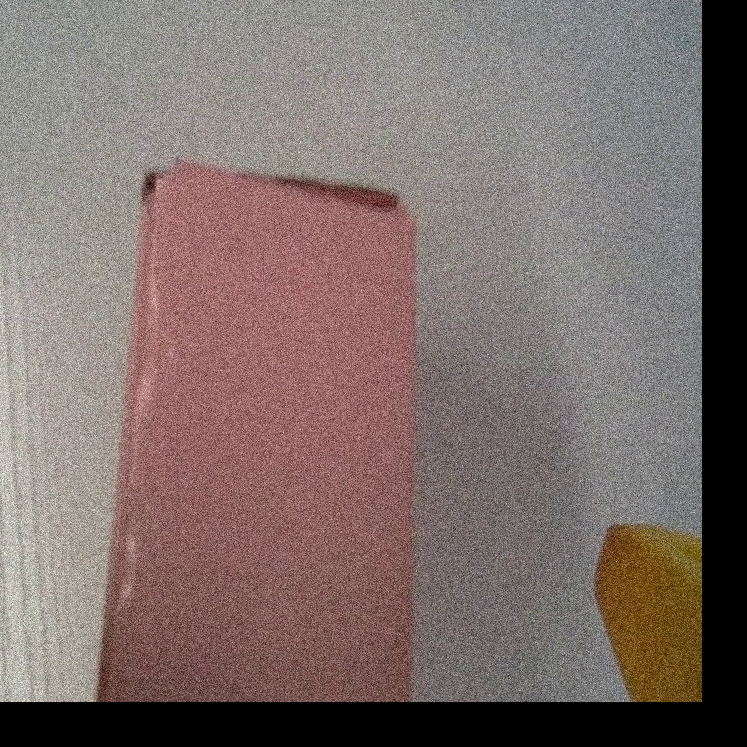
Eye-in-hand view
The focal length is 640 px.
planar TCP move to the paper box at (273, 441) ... Left: 3 millimeters / up: 21 millimeters
